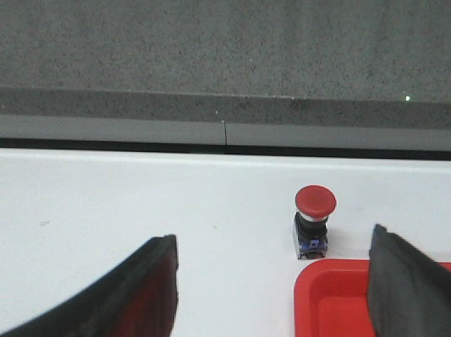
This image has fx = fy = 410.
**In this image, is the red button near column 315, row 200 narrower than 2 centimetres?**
No

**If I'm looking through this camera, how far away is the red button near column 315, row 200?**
38.4 centimetres

